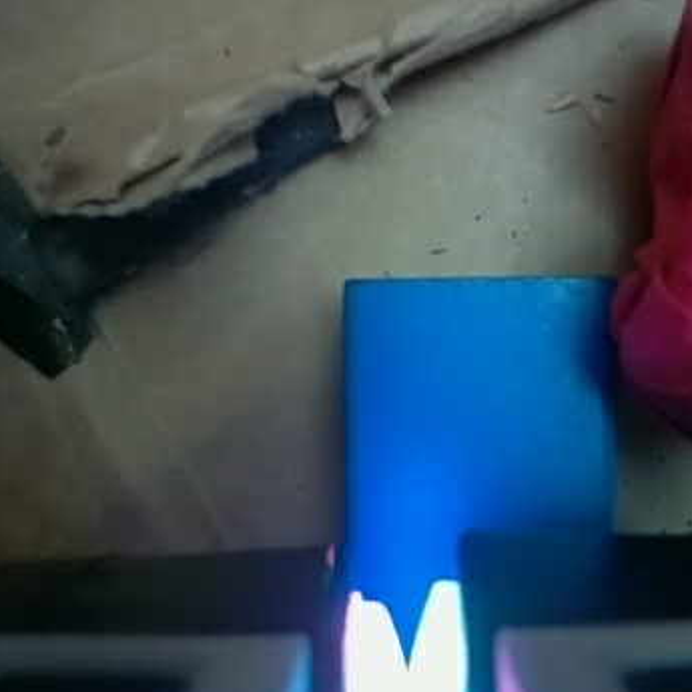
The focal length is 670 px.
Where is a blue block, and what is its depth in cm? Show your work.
Location: (478, 376)
Edge pixels: (348, 464), (614, 464)
Size in pixels = 614 - 348 = 266 px
True size ~ 2.9 cm
Distance = focal length * true size / size in pixels = 670 * 2.9 / 266 = 7.3 cm
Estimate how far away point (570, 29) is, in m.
0.09
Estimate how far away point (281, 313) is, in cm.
9.2
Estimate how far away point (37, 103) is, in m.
0.08
